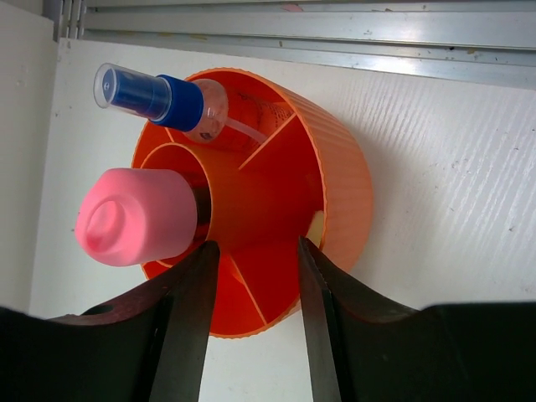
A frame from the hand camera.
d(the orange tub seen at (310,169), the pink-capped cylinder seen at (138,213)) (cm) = 12.2
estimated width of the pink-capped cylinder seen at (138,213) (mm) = 49
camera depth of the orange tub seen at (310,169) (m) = 0.220
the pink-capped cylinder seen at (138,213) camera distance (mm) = 130
